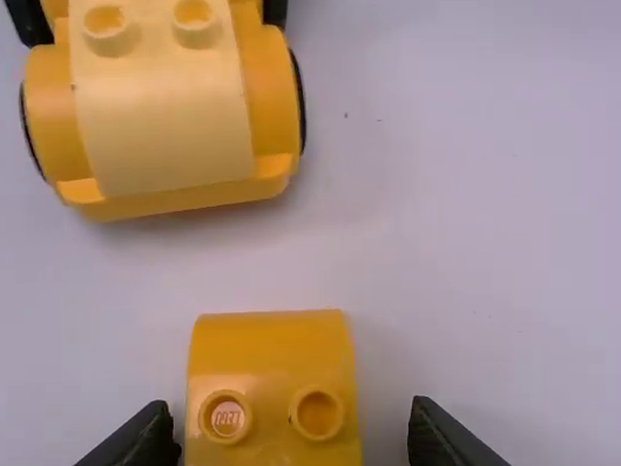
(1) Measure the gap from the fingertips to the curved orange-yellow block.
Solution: 0.017m
